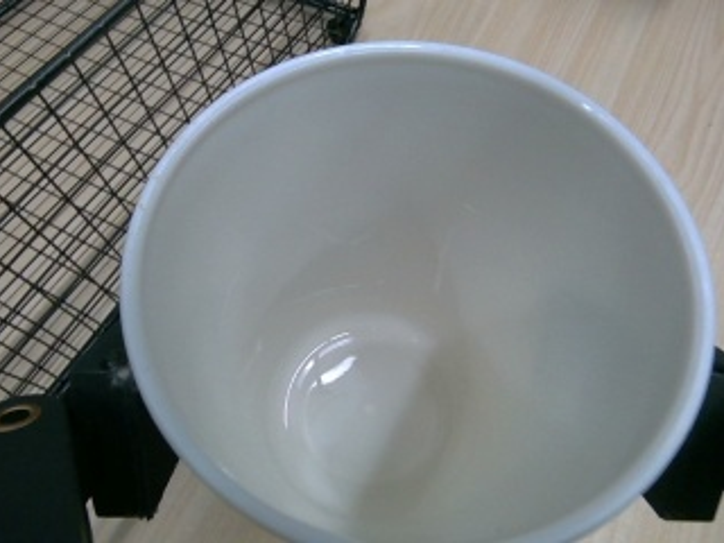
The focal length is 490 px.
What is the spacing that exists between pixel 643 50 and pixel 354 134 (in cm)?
27.6

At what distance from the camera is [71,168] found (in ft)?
0.77

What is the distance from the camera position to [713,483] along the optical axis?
73mm

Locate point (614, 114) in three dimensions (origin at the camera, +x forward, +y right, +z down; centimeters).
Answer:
(25.6, 12.9, -8.1)

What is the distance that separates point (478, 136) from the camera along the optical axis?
0.240 ft

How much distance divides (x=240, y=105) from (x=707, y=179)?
0.25 metres

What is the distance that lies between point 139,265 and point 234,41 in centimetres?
26.7

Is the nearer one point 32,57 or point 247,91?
point 247,91

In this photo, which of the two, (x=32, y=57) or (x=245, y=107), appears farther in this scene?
(x=32, y=57)

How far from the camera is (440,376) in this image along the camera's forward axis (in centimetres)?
12.1

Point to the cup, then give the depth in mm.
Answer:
(415, 295), 115 mm

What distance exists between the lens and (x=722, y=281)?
0.21 metres

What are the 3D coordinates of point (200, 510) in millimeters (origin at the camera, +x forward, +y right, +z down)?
(170, -57, 84)

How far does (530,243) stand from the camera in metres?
0.08

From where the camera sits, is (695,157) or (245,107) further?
(695,157)

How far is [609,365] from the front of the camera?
0.217 feet

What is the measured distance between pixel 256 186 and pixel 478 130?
3.3cm

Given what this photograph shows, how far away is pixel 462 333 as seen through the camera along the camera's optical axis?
10.7cm
